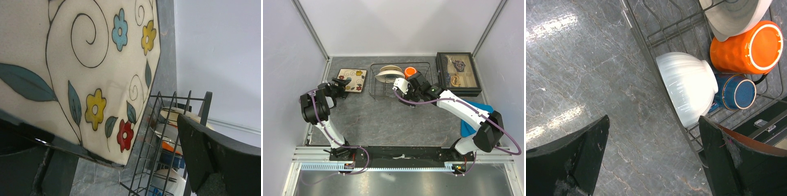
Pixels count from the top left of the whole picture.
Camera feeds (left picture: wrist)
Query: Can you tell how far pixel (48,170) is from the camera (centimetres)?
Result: about 8.4 centimetres
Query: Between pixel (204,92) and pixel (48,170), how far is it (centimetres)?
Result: about 76.7 centimetres
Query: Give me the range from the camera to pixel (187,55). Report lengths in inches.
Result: about 21.8 inches
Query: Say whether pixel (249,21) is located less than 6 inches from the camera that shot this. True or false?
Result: false
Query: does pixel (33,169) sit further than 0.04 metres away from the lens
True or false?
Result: true
